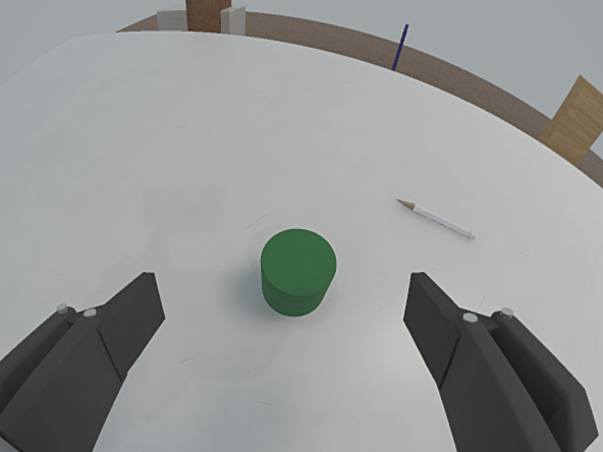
What distance separates the cylinder at column 296, row 271 from the camera (centimetres)?

About 17.1 cm.

Estimate the camera's range to the pencil at column 440, row 219. Use centimetres.

About 25.8 cm.

What's the camera depth reading for the point at column 536, row 142 (centimetres)?

About 43.1 cm.

What's the distance from my viewpoint to the point at column 170, row 237 (centimetres)?

About 22.4 cm.

The point at column 456, row 201 — depth (centimetres)?

About 28.7 cm.

Depth of the point at column 231, row 77 from the viewer (centimetres)?

About 39.1 cm.

